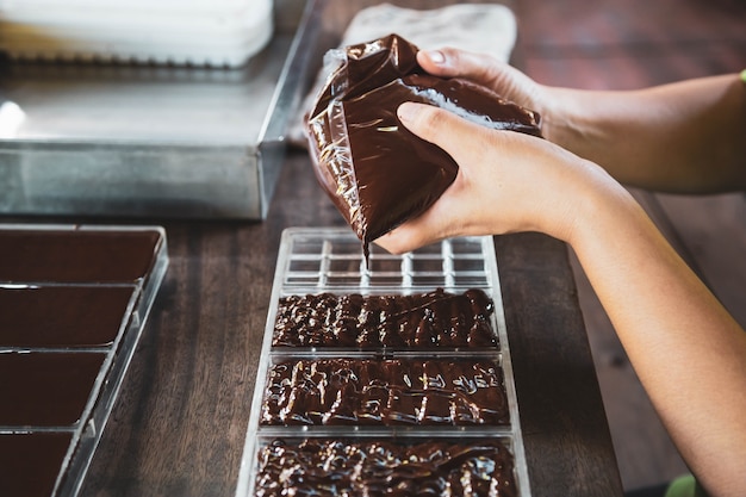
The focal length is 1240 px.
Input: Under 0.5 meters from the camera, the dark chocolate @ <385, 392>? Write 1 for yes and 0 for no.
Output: 0
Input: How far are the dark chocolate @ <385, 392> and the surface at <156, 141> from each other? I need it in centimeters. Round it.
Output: The 3D distance between the dark chocolate @ <385, 392> and the surface at <156, 141> comes to 29 centimeters.
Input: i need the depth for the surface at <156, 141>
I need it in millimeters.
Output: The depth of the surface at <156, 141> is 954 millimeters.
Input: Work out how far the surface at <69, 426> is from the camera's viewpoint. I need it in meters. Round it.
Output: The surface at <69, 426> lies at roughly 0.77 meters from the camera.
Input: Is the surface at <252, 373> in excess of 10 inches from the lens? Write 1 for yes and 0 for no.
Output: 1
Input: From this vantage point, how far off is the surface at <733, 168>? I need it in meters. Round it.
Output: The camera is separated from the surface at <733, 168> by 1.05 meters.
